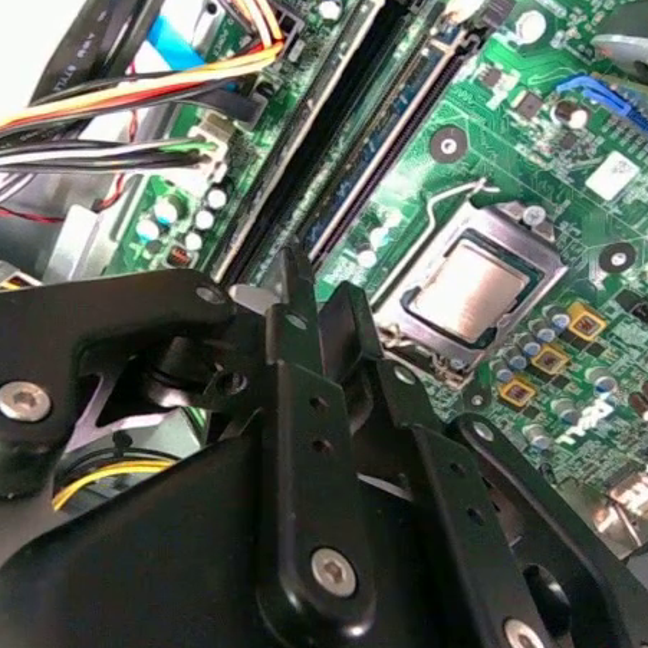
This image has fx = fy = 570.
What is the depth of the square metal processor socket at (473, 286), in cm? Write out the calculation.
Physical size ≈ 3.2 cm
Edges: (445, 330), (493, 255)
Size in the image = √((493 − 445)² + (330 − 255)²) = 89 px
Distance from the camera = focal length × physical size ÷ size in the image = 570 × 3.2 ÷ 89 = 20.5 cm
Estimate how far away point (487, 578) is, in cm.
7.5
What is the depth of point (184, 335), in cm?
10.8
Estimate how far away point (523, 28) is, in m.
0.16
